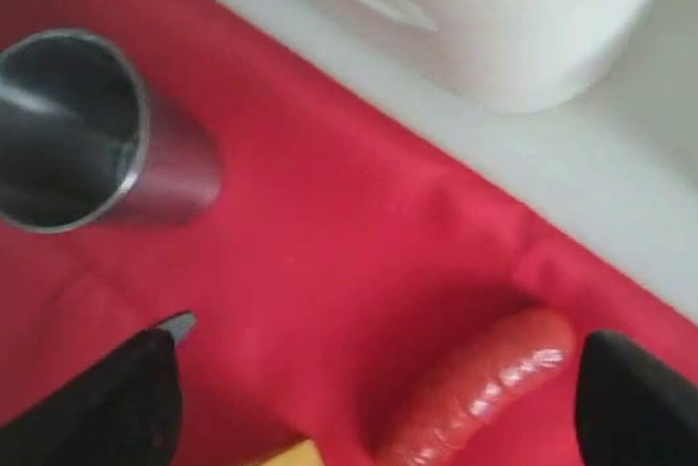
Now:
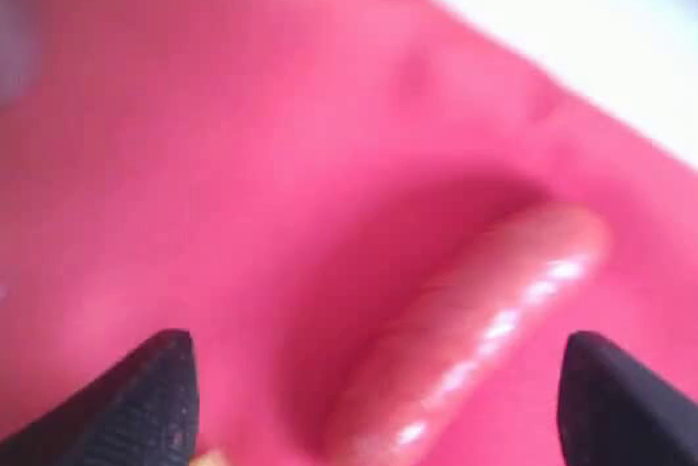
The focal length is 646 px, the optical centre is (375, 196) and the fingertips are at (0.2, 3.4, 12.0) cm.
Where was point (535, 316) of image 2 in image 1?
[516, 387]
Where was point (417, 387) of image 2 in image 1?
[433, 422]
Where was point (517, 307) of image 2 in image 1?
[502, 378]
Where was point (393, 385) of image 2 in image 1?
[421, 417]
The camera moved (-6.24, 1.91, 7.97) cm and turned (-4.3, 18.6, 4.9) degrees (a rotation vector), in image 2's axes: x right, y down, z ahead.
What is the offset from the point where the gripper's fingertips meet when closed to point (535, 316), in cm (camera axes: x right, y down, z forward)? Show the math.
Same point in image 1: (516, 387)
Lens distortion: small
Without the rotation = (516, 387) rotated by (4.3, -18.6, -4.9) degrees = (317, 328)
Parallax in x = 317 − 535 = -218 px
Pixels from centre = 317 − 375 = -58 px
Depth = (focal length × move right − pixels from centre × move ahead) / parallax = (646 × (-6.24) − (-58) × 7.97) / (-218) = (-4031.04 − (-462.26)) / (-218) = -3568.78 / (-218) = 16.4 cm
Right of the camera = (x − centre x) × depth / focal length = (535 − 375) × 16.4 / 646 = 4.1 cm
Down from the camera = (y − centre y) × depth / focal length = (316 − 196) × 16.4 / 646 = 3.0 cm
From the fingertips = (right, down, depth) − fingertips = (4.1, 3.0, 16.4) − (0.2, 3.4, 12.0) = (3.9, -0.4, 4.4) cm
Would closing now pinch that exact spot? no
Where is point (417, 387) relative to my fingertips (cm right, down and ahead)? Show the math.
Same point in image 1: (433, 422)
Lens distortion: small
Without the rotation = (433, 422) rotated by (4.3, -18.6, -4.9) degrees = (239, 376)
Parallax in x = 239 − 417 = -178 px
Pixels from centre = 239 − 375 = -136 px
Depth = (focal length × move right − pixels from centre × move ahead) / parallax = (646 × (-6.24) − (-136) × 7.97) / (-178) = (-4031.04 − (-1083.92)) / (-178) = -2947.12 / (-178) = 16.6 cm
Right of the camera = (x − centre x) × depth / focal length = (417 − 375) × 16.6 / 646 = 1.1 cm
Down from the camera = (y − centre y) × depth / focal length = (387 − 196) × 16.6 / 646 = 4.9 cm
From the fingertips = (right, down, depth) − fingertips = (1.1, 4.9, 16.6) − (0.2, 3.4, 12.0) = (0.9, 1.5, 4.6) cm
Would closing now pinch that exact spot? no
